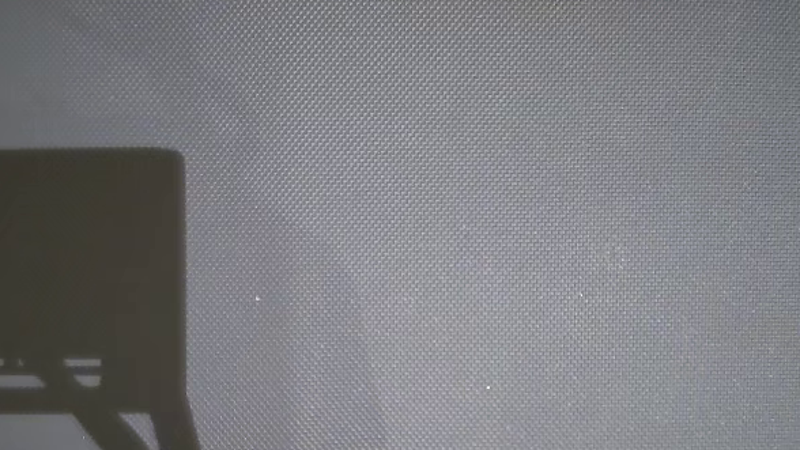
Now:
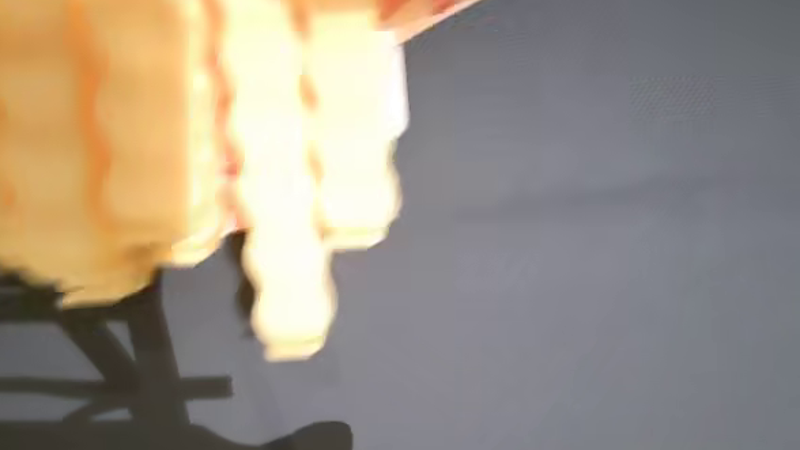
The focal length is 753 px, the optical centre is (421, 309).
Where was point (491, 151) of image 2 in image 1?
out of view
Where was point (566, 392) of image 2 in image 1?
[774, 127]
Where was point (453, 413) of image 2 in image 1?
[673, 119]
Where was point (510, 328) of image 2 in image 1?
[725, 53]
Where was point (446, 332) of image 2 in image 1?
[669, 41]
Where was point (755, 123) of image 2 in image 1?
out of view
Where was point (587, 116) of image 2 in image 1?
out of view
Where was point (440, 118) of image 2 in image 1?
out of view
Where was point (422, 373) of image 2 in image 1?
[646, 72]
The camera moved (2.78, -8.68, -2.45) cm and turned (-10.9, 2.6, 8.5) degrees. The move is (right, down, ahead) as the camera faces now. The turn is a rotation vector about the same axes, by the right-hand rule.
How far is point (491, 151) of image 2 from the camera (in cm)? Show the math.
Same point in image 1: out of view, so can't triangulate
Estimated depth ~ 13.8 cm
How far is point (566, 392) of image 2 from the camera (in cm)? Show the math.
Same point in image 1: (774, 127)
Lens distortion: too large to triangulate
Estimated depth ~ 14.7 cm
